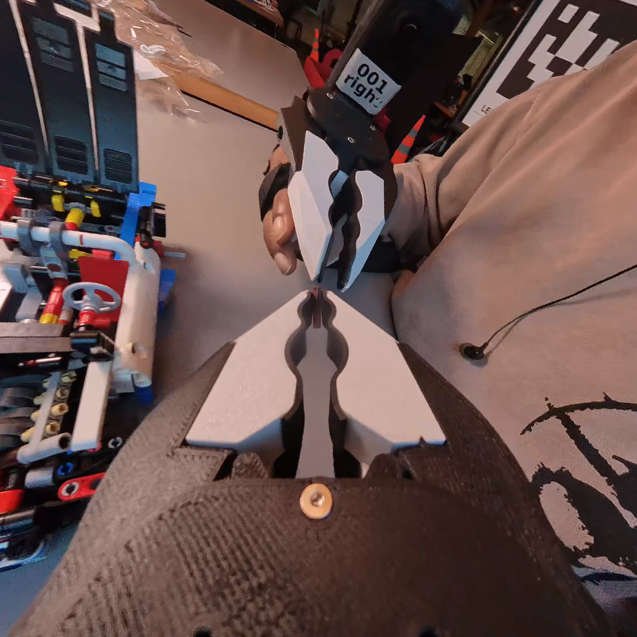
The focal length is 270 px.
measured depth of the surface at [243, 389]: 78 millimetres
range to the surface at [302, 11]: 4510 millimetres
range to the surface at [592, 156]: 211 millimetres
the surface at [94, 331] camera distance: 107 millimetres
